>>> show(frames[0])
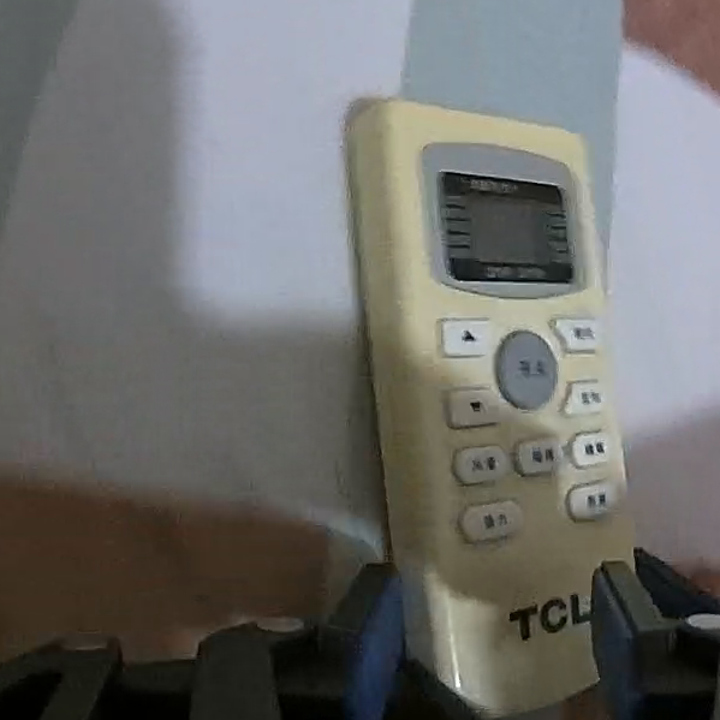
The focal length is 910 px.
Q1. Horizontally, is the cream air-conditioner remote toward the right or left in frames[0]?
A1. right

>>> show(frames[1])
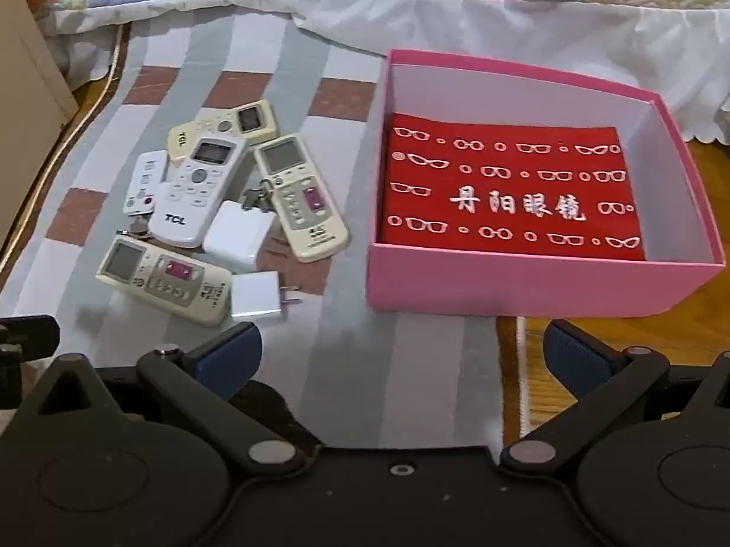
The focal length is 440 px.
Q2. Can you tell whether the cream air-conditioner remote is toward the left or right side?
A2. left

